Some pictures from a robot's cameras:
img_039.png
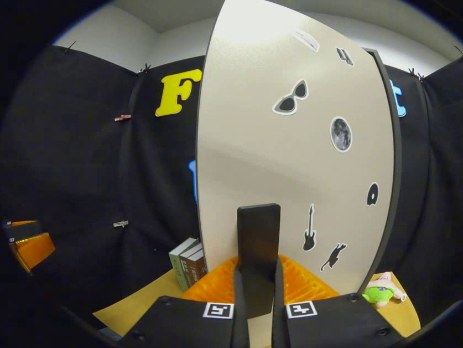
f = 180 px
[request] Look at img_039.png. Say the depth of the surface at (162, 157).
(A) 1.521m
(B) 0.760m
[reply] (B)
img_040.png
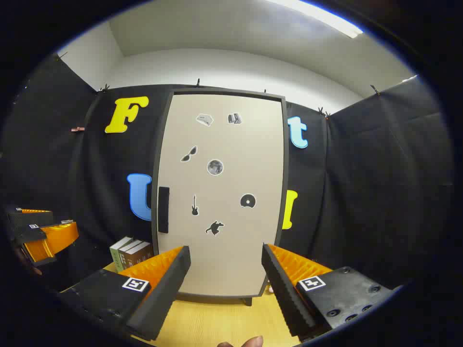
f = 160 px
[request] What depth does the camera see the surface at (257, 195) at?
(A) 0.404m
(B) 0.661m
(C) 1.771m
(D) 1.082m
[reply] (A)
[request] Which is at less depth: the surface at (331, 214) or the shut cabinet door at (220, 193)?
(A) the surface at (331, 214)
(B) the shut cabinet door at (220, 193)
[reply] (B)
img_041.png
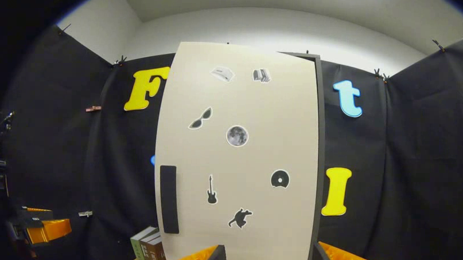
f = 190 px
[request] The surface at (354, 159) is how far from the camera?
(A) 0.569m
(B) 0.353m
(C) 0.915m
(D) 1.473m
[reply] (C)
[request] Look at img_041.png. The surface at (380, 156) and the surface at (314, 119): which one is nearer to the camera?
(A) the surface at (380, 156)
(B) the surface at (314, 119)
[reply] (B)
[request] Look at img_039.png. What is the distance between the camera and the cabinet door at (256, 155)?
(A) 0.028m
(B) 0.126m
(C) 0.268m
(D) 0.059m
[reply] (B)
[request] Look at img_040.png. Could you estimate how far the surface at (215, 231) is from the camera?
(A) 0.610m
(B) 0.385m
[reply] (B)
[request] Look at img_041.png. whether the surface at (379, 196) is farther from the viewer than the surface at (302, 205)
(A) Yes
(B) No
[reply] (A)
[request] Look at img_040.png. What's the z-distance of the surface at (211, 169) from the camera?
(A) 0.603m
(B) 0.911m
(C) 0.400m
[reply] (C)
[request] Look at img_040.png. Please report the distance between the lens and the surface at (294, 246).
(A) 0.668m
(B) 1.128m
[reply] (B)
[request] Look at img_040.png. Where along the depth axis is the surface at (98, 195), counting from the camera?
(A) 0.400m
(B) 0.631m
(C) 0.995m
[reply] (B)
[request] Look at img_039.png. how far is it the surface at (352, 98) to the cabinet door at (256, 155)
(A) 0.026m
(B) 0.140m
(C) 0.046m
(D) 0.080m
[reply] (B)
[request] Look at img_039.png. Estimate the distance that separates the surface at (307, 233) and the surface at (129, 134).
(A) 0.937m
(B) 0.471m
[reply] (A)
